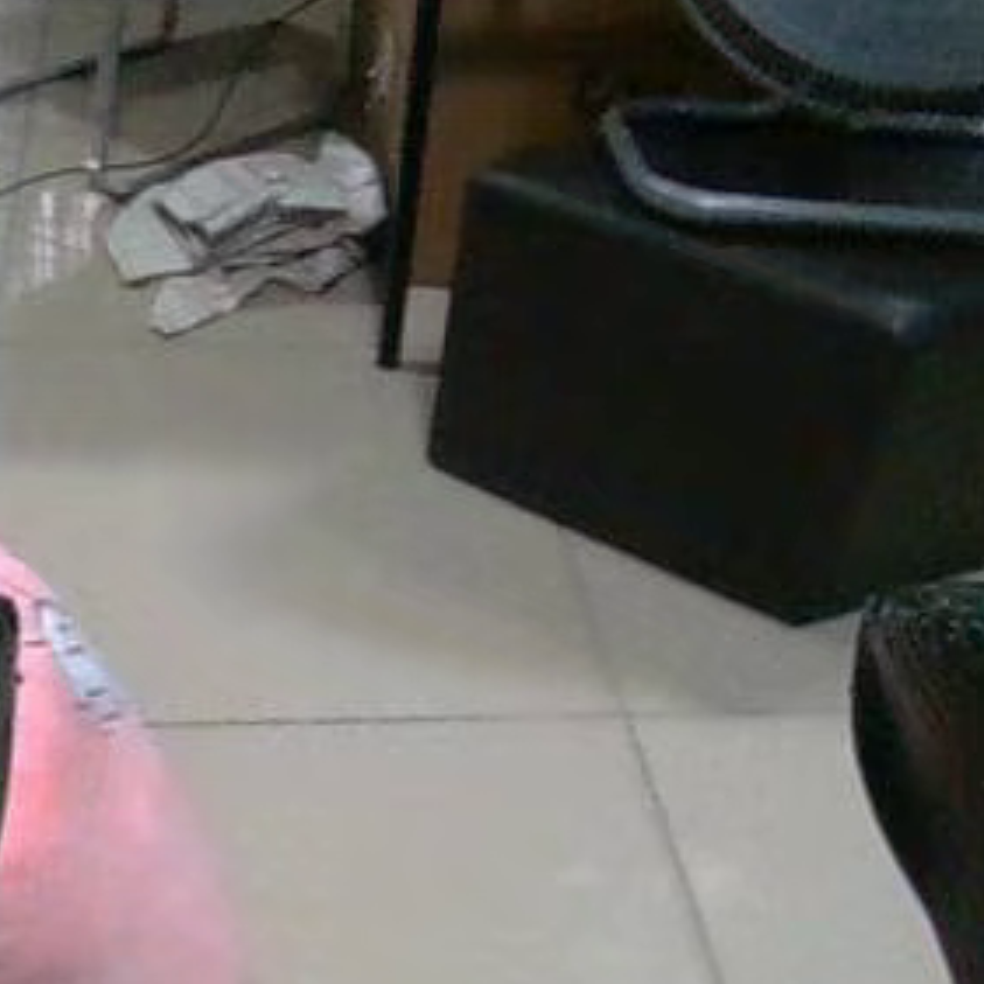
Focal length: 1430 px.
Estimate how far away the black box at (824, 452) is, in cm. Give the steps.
True size ≈ 30.2 cm
Edges: (807, 619), (846, 243)
Size in the image = √((846 - 807)² + (619 - 243)²) = 378 px
Distance = focal length × true size / size in the image = 1430 × 30.2 / 378 = 114.2 cm
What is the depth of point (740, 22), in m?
1.02
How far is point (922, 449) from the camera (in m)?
1.06
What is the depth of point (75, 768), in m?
0.62
